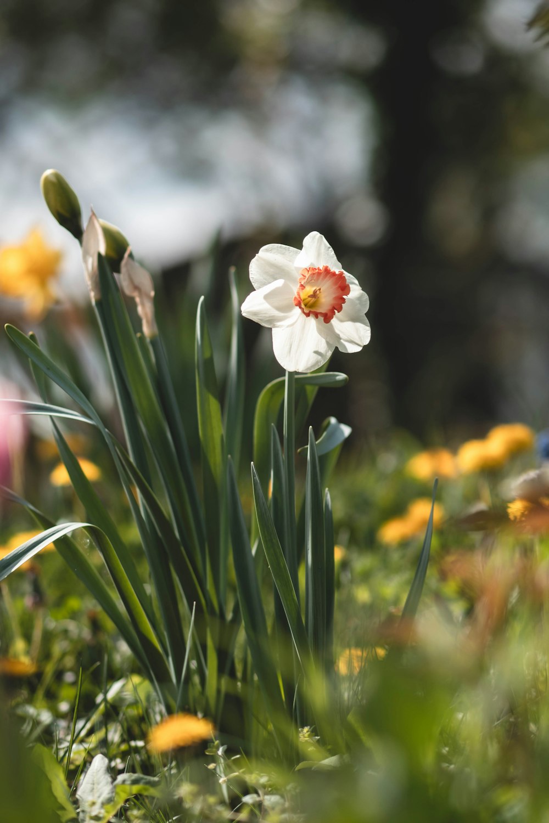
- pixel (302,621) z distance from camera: 49 cm.
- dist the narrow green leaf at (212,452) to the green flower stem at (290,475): 8 cm.
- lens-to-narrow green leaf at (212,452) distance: 58 cm.
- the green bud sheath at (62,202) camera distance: 55 cm.
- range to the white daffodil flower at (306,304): 49 cm.
